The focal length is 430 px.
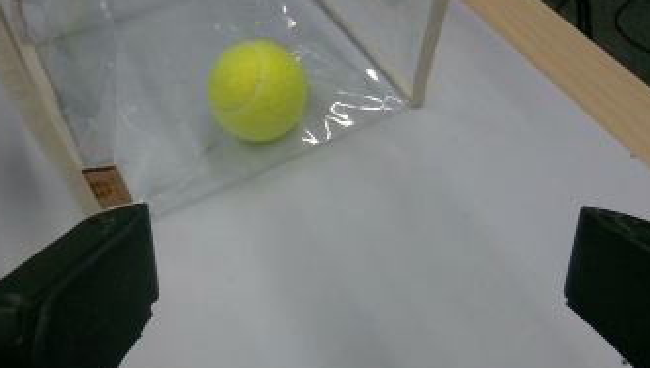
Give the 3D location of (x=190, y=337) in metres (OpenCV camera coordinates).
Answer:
(-0.077, 0.088, 0.241)

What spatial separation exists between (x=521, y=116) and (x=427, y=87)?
3.00 inches

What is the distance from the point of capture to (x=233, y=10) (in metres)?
0.381

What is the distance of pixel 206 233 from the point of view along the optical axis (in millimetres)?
273

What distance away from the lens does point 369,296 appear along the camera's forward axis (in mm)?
257

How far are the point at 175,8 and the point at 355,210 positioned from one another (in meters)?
0.250

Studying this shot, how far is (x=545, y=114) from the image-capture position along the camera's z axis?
33.5 centimetres

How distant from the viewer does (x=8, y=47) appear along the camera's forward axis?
17.5 cm

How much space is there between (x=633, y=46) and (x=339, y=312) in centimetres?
152.3

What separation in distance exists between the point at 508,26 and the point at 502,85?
0.347 feet

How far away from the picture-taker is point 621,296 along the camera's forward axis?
0.252 ft

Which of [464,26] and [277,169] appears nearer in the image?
[277,169]

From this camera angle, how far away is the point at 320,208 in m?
0.286

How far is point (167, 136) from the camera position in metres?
0.311

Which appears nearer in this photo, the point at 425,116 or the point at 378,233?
the point at 378,233

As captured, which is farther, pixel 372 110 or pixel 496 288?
pixel 372 110

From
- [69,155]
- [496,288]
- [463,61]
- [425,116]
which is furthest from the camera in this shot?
[463,61]

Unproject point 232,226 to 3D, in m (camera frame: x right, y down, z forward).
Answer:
(-0.060, 0.028, 0.277)

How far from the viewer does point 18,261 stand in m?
0.259

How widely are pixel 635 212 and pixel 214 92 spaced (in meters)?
0.296

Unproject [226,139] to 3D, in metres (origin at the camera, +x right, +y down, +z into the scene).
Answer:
(-0.072, -0.032, 0.311)

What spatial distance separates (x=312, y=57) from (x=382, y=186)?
13.3cm

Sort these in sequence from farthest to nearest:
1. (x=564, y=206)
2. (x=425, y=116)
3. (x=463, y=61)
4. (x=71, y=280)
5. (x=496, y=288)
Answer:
(x=463, y=61), (x=425, y=116), (x=564, y=206), (x=496, y=288), (x=71, y=280)
